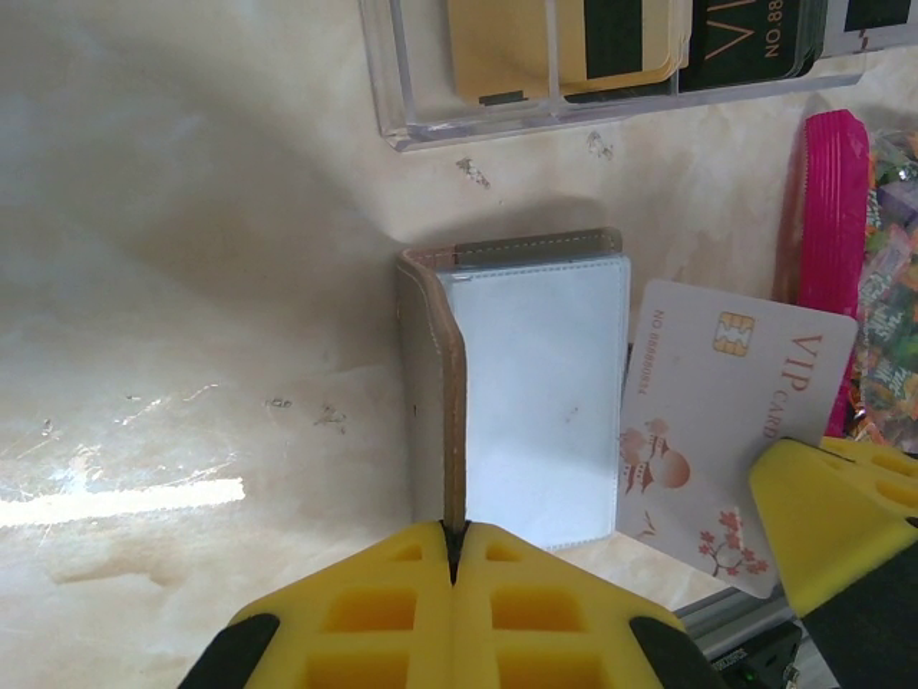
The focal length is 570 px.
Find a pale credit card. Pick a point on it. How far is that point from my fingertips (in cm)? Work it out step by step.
Where the fingertips would meet: at (454, 555), depth ≈ 9.4 cm
Pale credit card: at (717, 416), depth ≈ 16.1 cm
Ahead = object depth − fingertip depth = 16.1 − 9.4 = 6.7 cm
Right of the fingertips ≈ 7.6 cm
Down from the fingertips ≈ -1.5 cm
Distance = √(ahead² + right² + down²) = √(6.7² + 7.6² + (-1.5)²) = 10.2 cm
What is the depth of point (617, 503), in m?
0.19
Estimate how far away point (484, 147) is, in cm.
16.6
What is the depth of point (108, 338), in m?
0.12
